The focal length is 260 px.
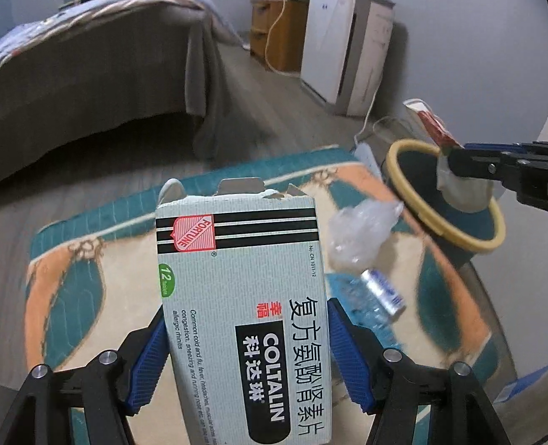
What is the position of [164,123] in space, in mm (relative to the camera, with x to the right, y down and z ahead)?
(-417, -393, 891)

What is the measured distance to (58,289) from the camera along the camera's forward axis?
0.207 meters

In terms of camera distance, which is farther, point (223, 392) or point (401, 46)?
point (401, 46)

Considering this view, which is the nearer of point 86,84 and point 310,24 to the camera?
point 86,84

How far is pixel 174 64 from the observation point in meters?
0.551

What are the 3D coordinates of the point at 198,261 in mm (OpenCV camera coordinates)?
(-30, 16, 100)

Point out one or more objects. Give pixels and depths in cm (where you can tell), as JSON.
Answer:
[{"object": "small silver tube", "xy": [384, 290], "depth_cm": 24.9}, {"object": "patterned mat", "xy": [54, 290], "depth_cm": 20.4}, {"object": "bag", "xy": [462, 189], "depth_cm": 14.6}, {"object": "crumpled clear plastic wrap", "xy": [361, 231]}, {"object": "grey-white Coltalin medicine box", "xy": [243, 311], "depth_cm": 9.8}]

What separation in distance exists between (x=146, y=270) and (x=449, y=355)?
0.342 meters

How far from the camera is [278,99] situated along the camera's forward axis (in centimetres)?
111.8

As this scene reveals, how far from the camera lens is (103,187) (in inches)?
25.04

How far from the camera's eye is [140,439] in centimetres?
13.6

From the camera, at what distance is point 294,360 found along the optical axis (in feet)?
0.315

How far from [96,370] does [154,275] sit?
0.665 feet

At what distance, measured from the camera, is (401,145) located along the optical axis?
0.428m

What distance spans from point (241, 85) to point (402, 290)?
128.4cm

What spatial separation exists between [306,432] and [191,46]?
0.725 m

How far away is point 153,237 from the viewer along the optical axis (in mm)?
272

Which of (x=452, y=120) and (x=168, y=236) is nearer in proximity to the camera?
(x=168, y=236)
